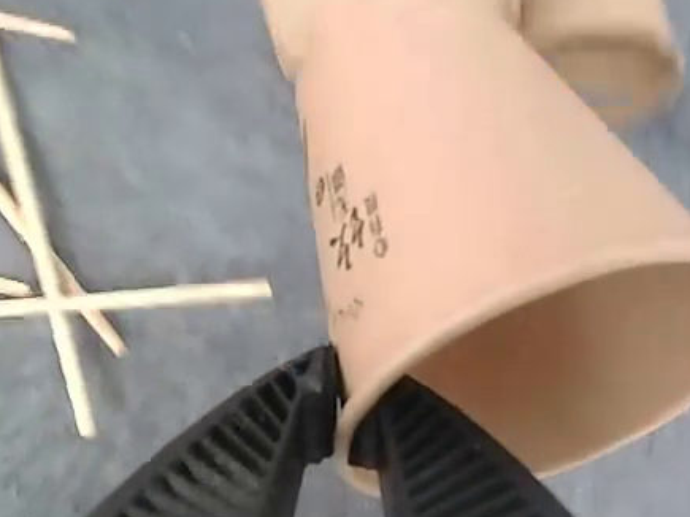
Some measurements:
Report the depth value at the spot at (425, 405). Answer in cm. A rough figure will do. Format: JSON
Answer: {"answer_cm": 11}
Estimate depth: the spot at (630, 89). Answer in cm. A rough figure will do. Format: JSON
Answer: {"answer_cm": 31}
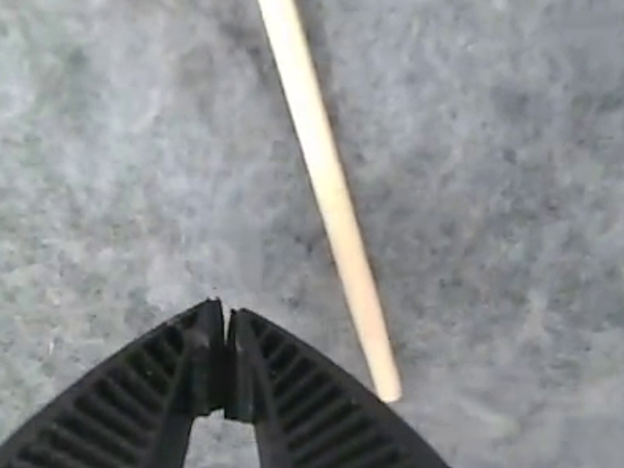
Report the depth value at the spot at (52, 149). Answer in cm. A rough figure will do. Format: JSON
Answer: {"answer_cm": 12}
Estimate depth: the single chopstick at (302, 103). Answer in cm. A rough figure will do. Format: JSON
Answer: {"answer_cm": 12}
